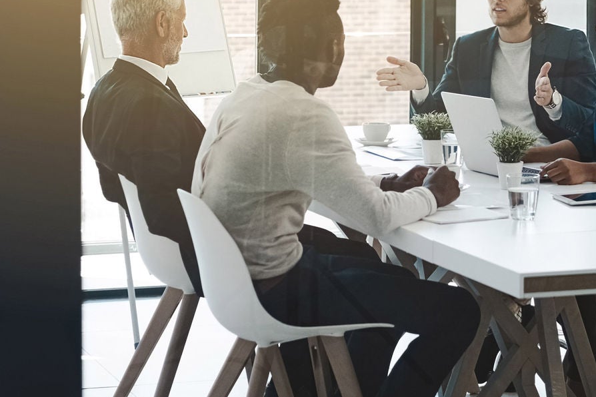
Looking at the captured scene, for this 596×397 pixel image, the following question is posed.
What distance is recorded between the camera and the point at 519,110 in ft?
9.60

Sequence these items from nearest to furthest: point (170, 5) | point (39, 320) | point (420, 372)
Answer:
point (39, 320) → point (170, 5) → point (420, 372)

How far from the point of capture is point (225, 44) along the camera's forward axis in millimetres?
2183

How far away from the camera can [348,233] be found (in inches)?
115

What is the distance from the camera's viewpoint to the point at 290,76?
2223 millimetres

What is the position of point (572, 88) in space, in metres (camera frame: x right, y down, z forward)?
(0.57, -0.23, 2.74)

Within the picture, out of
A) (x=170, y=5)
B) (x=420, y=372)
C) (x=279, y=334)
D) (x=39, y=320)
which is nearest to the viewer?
(x=39, y=320)

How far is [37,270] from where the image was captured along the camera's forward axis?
166cm

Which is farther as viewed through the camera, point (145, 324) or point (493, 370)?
point (493, 370)

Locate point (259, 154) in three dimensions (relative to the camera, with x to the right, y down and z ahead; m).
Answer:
(-0.07, -0.08, 2.36)

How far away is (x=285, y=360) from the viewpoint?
119 inches

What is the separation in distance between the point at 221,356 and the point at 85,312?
1109mm

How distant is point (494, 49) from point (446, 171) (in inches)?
20.0

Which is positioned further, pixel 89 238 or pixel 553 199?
pixel 553 199

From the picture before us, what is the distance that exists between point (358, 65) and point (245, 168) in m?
0.27

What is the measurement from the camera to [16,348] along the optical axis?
167cm

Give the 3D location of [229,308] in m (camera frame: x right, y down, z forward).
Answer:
(-0.14, 0.22, 2.72)

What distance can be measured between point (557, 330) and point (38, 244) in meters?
2.07

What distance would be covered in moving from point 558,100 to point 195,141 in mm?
896

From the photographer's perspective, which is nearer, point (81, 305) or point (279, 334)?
point (81, 305)

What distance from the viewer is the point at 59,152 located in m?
1.64

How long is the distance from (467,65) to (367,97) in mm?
324

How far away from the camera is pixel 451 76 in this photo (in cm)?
251
